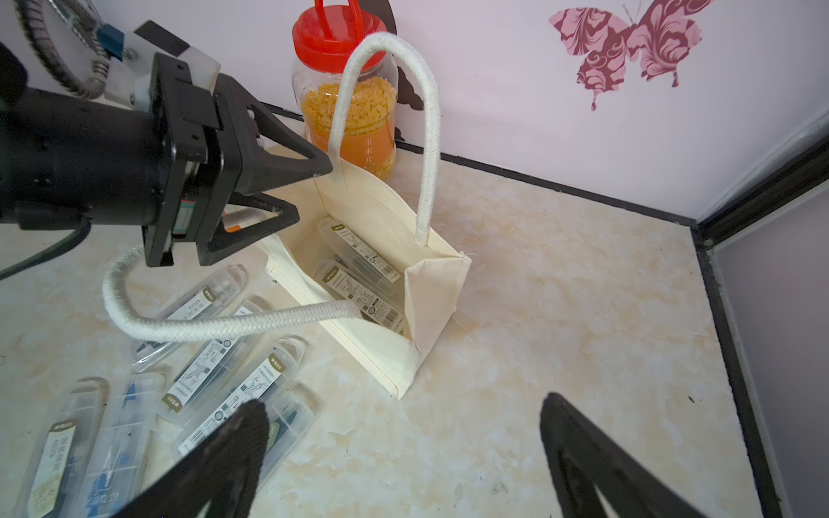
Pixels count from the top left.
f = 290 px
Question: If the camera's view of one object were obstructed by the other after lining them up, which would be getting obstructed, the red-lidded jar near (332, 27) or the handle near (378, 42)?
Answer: the red-lidded jar

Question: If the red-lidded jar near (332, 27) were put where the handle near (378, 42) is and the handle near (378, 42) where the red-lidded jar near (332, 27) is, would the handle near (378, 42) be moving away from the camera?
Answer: yes

